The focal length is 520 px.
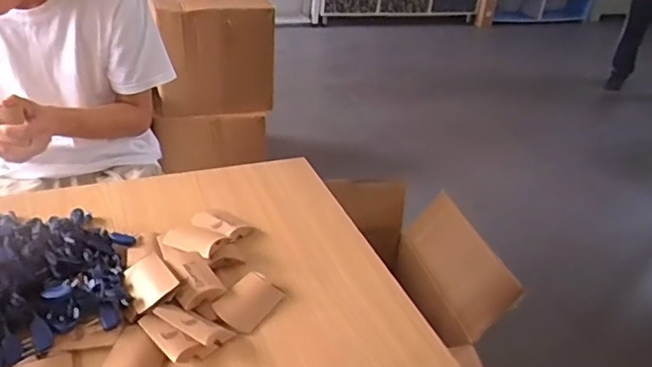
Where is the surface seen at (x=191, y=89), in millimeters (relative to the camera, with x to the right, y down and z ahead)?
(-478, -334, 1859)

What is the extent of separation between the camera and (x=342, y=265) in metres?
0.75

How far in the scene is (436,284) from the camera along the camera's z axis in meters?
1.28

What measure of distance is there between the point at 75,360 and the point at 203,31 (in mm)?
1428

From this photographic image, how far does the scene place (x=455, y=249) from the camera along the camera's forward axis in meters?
1.23

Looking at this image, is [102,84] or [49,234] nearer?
[49,234]

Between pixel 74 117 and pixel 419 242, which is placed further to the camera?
pixel 419 242

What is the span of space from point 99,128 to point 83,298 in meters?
0.59

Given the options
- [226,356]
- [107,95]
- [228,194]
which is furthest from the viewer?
[107,95]

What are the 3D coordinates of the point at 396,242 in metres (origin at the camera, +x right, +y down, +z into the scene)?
(0.188, 0.157, 1.405)

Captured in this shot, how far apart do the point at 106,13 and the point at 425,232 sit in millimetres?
894

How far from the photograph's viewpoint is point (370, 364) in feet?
2.01

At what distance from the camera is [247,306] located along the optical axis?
25.75 inches

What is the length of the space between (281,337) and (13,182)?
81.4cm

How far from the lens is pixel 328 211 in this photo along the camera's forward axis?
84.8 centimetres

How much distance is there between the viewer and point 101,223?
30.79 inches

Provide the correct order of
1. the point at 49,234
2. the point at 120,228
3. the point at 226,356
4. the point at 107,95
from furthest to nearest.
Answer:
the point at 107,95, the point at 120,228, the point at 49,234, the point at 226,356

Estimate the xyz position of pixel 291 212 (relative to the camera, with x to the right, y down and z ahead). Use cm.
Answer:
(-5.6, 4.6, 84.5)

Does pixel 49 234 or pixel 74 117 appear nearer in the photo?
pixel 49 234

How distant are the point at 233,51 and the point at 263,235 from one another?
1212 mm

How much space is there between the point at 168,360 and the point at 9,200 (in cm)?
42.0

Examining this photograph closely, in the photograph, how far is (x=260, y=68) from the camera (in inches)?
74.54

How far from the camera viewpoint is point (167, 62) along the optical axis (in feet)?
3.85
